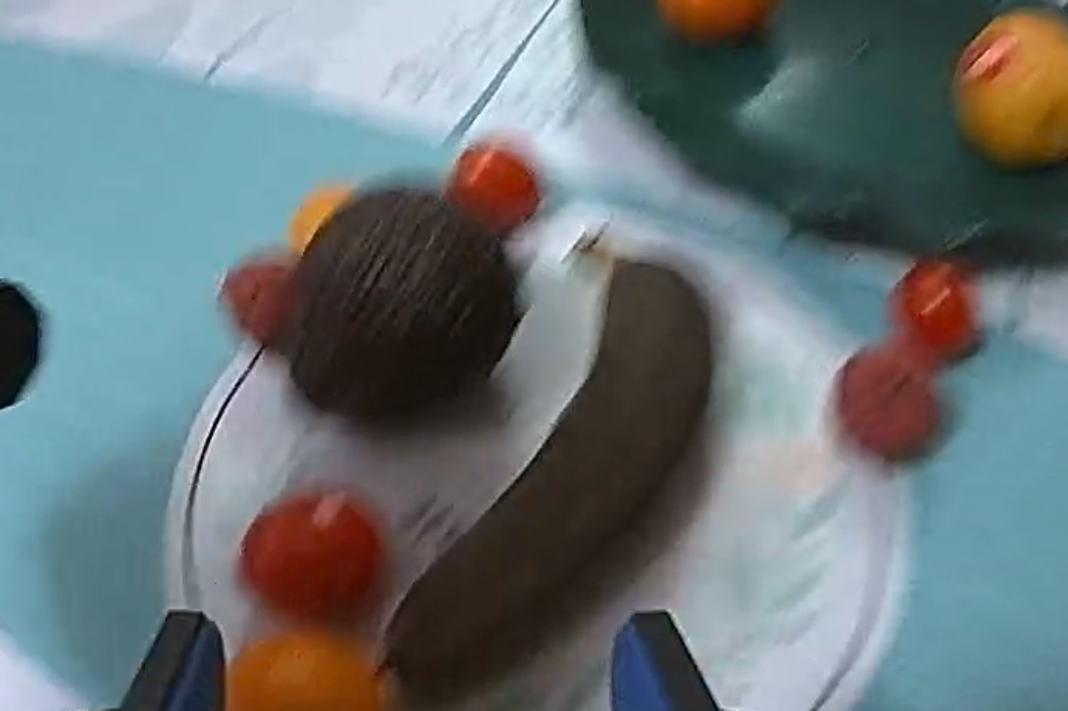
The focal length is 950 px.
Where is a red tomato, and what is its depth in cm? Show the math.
Location: (314, 554)
Opposite edges: (238, 561), (388, 561)
Size in pixels = 388 - 238 = 150 px
True size ≈ 3.7 cm
Depth = focal length · true size / size in pixels = 950 · 3.7 / 150 = 23.4 cm
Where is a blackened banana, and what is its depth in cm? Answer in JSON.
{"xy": [554, 469], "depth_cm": 22.0}
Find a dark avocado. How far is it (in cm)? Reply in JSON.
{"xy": [399, 314], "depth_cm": 23.1}
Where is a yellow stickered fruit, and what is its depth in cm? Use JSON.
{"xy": [1028, 85], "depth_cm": 25.8}
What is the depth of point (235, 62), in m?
0.40
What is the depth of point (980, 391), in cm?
24.4
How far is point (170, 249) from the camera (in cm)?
32.9
